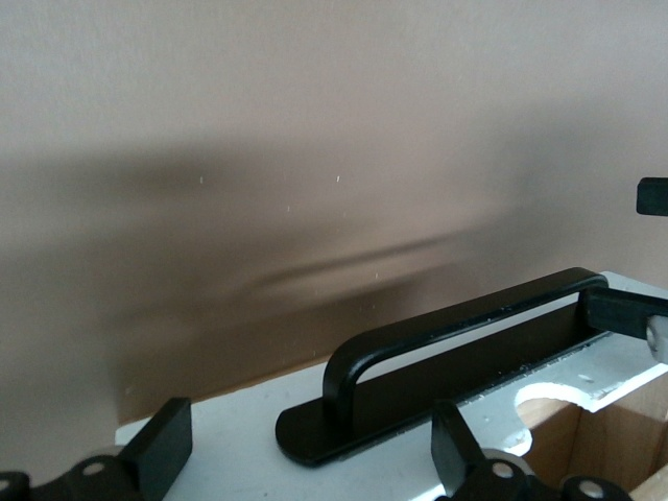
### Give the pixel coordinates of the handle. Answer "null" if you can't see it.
(x=456, y=317)

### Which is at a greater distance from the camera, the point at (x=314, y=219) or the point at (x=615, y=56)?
The point at (x=615, y=56) is deeper.

